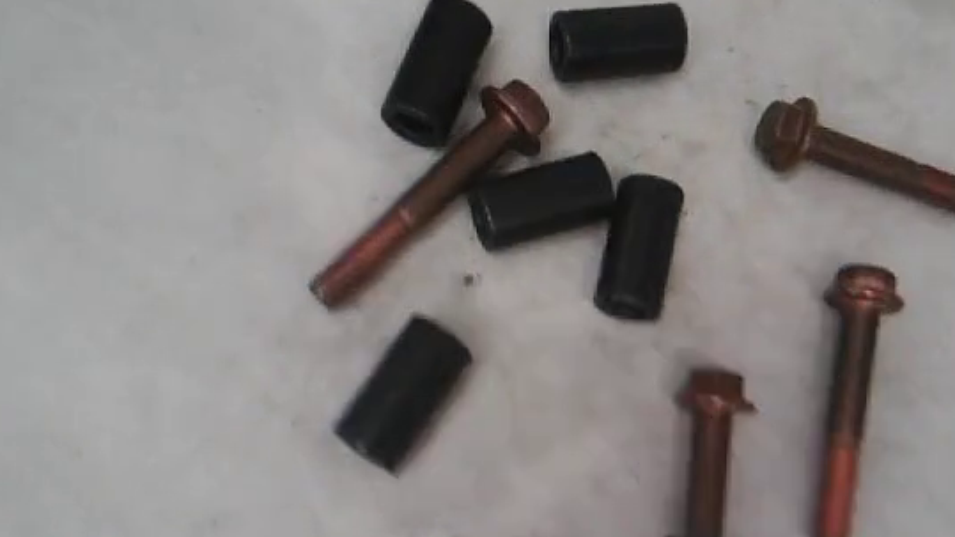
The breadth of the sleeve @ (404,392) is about 1.8 cm.
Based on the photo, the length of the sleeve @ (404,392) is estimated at 3.4 cm.
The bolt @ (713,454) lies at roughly 21.5 cm from the camera.
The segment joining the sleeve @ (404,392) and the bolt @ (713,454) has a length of 7.7 cm.
